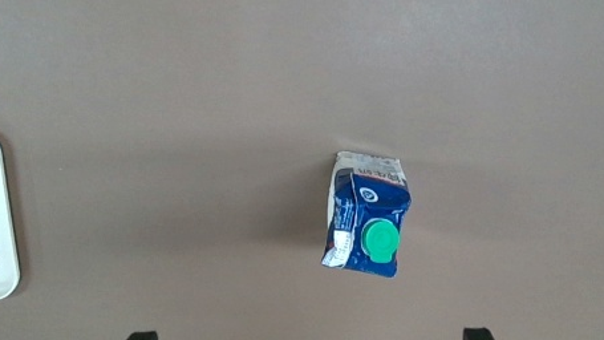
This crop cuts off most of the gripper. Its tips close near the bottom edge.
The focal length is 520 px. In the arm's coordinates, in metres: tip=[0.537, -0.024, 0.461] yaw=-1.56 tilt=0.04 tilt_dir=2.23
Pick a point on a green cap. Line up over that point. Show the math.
Green cap: pixel (378, 241)
Going straight down, the gripper lands at: (344, 146)
Offset right in the image ~ 0.032 m
Offset up in the image ~ -0.052 m
Image right, in the arm's axes = (cos(yaw), sin(yaw)) = (cos(-1.56), sin(-1.56)) = (0.011, -1.000)
Image up, in the arm's axes = (-sin(yaw), cos(yaw)) = (1.000, 0.011)
Move = offset right * image right + offset up * image up = 0.032 * (0.011, -1.000) + (-0.052) * (1.000, 0.011) = (-0.052, -0.033) m
New position = tip + move = (0.537, -0.024) + (-0.052, -0.033) = (0.485, -0.057) m
Distance to move = sqrt((-0.052)**2 + (-0.033)**2) = 0.062 m
Lined up before the move (within 0.02 m)? 0.062 >= 0.02, so no
